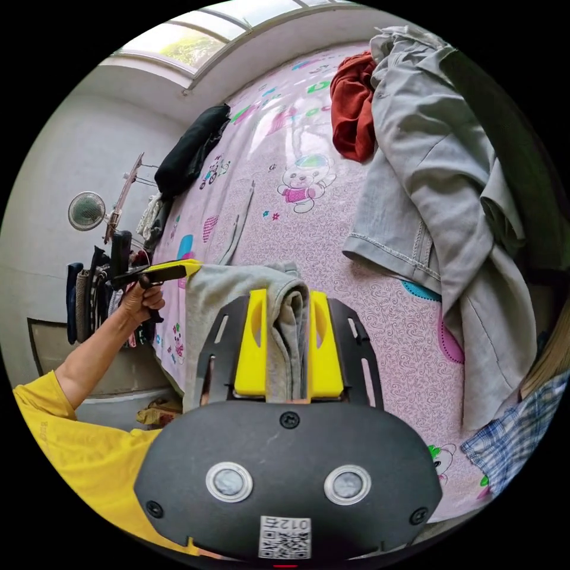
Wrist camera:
From the viewpoint of this photo, the spot at pixel (402, 291) is 6.7 inches away.
Going straight from the spot at pixel (402, 291) to the spot at pixel (257, 246) covers 9.9 inches.
Going straight from the spot at pixel (395, 404) to the spot at pixel (328, 184) covers 13.4 inches.
